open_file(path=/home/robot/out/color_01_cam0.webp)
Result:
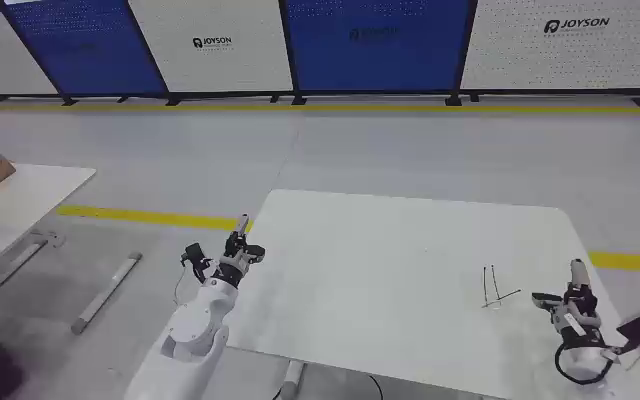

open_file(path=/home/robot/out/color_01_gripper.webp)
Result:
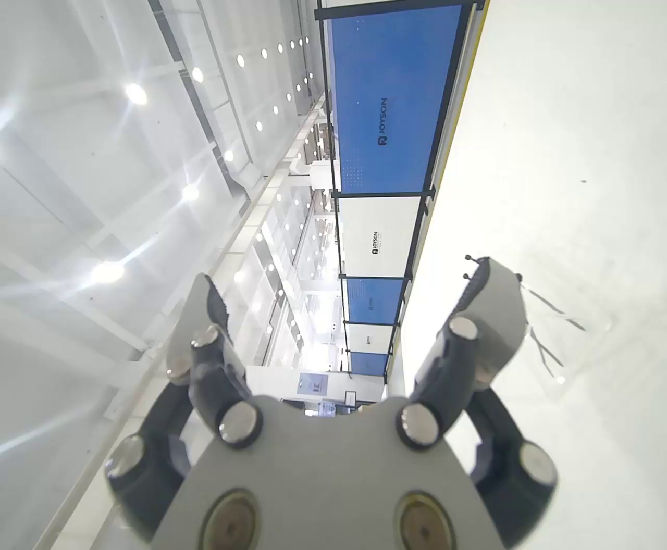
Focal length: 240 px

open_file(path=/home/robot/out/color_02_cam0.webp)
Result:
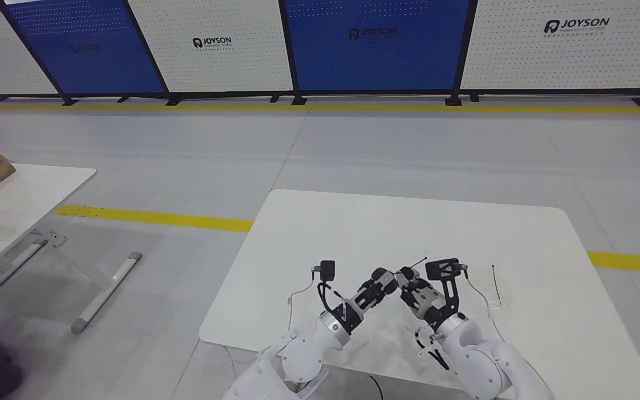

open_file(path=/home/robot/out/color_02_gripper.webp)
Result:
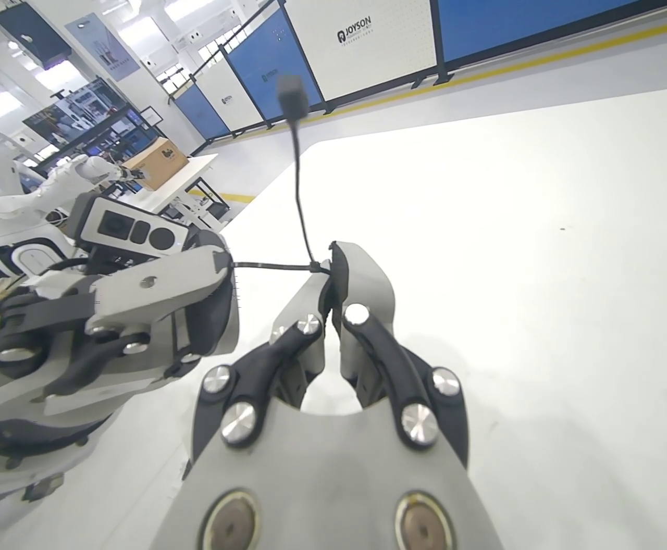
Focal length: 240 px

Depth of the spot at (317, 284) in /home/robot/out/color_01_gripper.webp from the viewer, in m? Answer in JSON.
{"value_m": 5.61}

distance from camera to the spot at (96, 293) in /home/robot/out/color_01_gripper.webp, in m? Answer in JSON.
{"value_m": 2.39}

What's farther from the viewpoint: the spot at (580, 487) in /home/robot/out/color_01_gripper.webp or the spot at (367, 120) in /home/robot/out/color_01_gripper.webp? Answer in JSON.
{"value": "spot at (367, 120) in /home/robot/out/color_01_gripper.webp"}

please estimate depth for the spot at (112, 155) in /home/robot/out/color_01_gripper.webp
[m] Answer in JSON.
{"value_m": 2.45}

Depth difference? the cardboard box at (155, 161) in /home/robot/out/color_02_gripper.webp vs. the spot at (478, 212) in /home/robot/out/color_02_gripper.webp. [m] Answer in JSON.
{"value_m": 1.16}

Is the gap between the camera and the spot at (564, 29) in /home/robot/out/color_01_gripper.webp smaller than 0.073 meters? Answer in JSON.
{"value": false}

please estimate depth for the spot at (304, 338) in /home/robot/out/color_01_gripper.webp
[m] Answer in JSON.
{"value_m": 5.72}

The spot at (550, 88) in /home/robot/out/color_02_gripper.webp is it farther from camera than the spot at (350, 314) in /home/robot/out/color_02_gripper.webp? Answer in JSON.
{"value": true}

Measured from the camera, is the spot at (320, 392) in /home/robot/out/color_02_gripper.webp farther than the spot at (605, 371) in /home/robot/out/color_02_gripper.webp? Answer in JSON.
{"value": true}

